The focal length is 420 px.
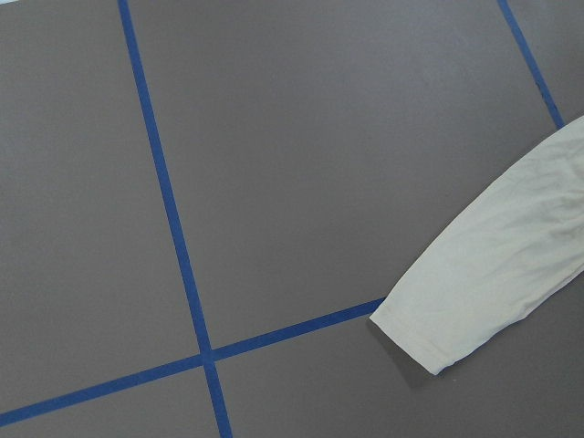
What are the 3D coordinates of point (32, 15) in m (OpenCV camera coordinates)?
(-0.265, -0.210, 0.429)

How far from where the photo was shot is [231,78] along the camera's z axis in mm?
425

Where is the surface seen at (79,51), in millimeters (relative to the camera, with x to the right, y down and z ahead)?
(-212, -170, 422)

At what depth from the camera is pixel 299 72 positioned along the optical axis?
0.431 meters

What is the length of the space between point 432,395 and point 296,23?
1.263 feet

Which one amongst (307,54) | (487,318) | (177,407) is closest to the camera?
(177,407)

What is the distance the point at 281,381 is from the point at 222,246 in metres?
0.128

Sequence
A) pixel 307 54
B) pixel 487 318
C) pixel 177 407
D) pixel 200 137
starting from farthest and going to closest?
pixel 307 54
pixel 200 137
pixel 487 318
pixel 177 407

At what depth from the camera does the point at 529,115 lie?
1.428ft

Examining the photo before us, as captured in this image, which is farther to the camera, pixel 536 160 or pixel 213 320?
pixel 536 160

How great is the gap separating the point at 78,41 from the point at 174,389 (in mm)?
349

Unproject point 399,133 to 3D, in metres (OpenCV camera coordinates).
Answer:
(0.106, -0.087, 0.421)

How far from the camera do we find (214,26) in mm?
438

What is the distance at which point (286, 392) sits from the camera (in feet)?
1.181

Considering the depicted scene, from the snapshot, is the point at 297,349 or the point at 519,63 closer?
the point at 297,349

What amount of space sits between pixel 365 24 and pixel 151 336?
37.5cm

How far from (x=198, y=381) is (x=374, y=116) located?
0.297 meters

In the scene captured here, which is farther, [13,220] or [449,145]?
[449,145]

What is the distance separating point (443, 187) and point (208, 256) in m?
0.233

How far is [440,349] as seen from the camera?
14.33 inches

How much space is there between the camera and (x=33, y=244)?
376 mm

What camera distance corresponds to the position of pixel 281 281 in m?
0.381

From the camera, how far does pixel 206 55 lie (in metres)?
0.429
